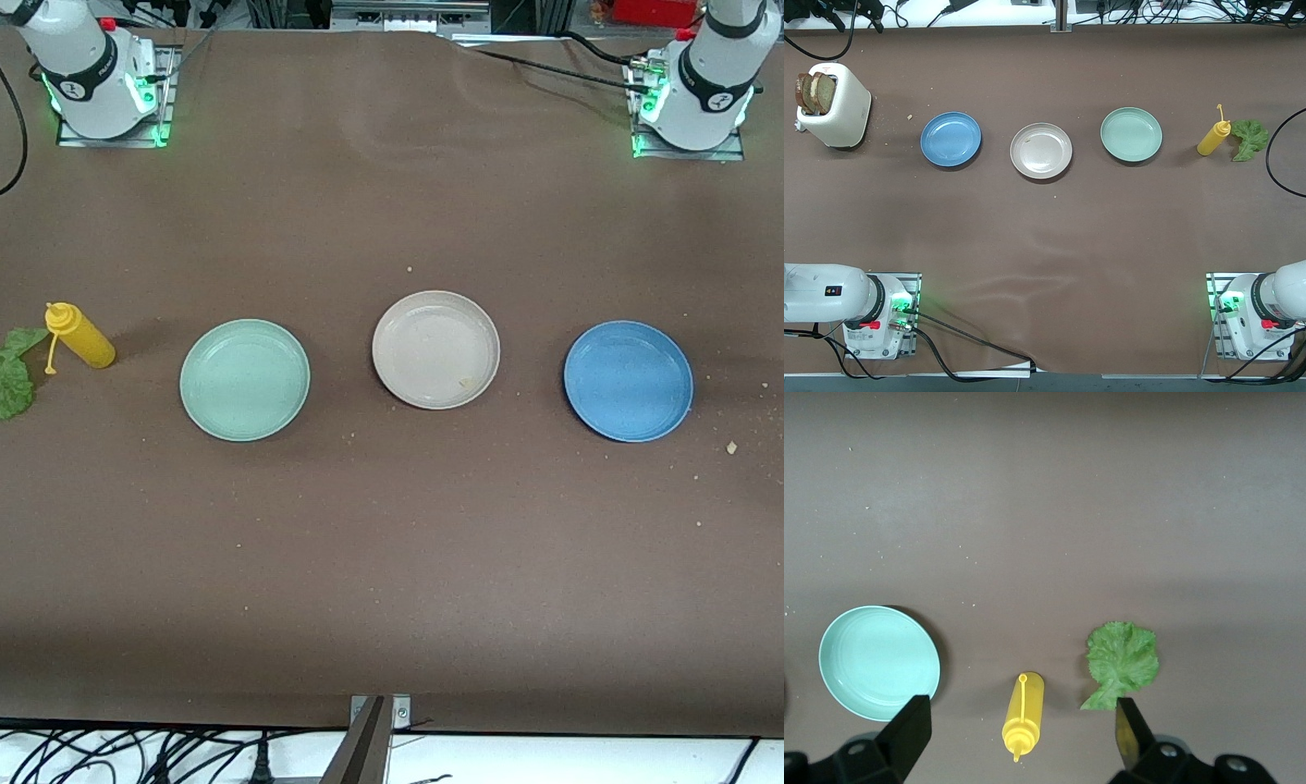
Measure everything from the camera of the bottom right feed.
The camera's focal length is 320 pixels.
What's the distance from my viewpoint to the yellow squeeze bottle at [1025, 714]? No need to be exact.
16 inches

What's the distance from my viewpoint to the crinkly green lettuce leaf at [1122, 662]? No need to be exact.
20 inches

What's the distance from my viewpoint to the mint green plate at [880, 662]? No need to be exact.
21 inches

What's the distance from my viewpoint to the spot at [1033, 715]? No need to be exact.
16 inches

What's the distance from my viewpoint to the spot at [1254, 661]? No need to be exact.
20 inches

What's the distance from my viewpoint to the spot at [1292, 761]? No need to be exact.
21 inches

